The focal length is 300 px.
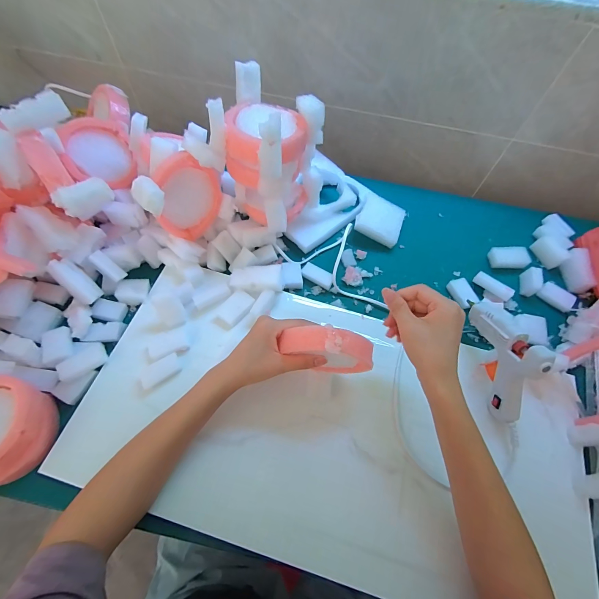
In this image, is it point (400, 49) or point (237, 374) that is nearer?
point (237, 374)

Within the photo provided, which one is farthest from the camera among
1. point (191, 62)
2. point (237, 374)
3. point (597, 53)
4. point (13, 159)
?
point (191, 62)

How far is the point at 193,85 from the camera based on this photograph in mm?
627

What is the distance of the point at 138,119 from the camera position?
420 mm

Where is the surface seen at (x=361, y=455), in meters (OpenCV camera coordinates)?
(0.073, 0.184, 0.345)

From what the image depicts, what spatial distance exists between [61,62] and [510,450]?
1026 mm

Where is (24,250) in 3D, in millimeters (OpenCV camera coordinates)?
(-340, -59, 377)

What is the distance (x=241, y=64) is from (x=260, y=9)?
0.763ft

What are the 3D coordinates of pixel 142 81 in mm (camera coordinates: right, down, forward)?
(-328, -455, 650)

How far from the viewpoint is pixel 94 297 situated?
411mm

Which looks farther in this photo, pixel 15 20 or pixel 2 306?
pixel 15 20

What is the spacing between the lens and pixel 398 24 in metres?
0.482

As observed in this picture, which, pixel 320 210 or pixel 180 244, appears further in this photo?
pixel 320 210

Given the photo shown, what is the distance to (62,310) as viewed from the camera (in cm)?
41.3

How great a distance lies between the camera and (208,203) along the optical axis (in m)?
0.432

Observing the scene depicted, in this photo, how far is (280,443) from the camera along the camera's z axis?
0.351 metres

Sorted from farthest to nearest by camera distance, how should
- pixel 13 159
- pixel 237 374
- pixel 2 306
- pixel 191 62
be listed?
1. pixel 191 62
2. pixel 2 306
3. pixel 13 159
4. pixel 237 374

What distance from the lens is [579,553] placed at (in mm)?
310

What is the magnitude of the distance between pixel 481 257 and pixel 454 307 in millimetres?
280

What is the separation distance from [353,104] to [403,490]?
0.651 m

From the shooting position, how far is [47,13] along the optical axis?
57.3cm

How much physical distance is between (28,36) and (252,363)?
2.662 feet

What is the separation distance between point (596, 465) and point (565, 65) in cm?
57.7
